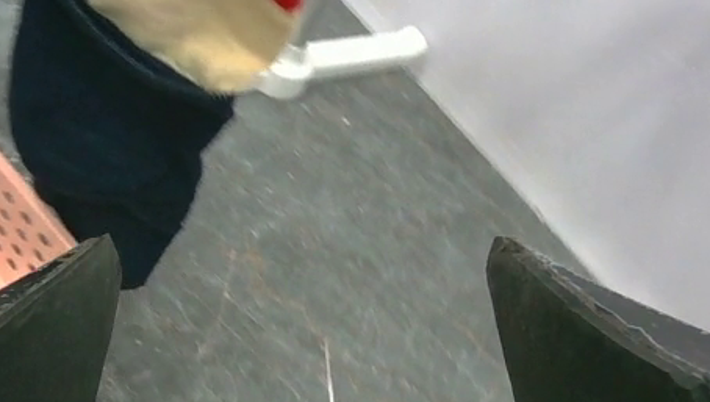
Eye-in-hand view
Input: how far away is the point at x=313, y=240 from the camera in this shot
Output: About 51.3 cm
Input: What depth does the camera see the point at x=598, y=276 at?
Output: About 66.8 cm
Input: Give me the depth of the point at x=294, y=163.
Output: About 54.9 cm
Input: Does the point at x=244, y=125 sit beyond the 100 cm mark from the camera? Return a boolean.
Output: False
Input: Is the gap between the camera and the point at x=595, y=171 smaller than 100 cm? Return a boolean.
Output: True
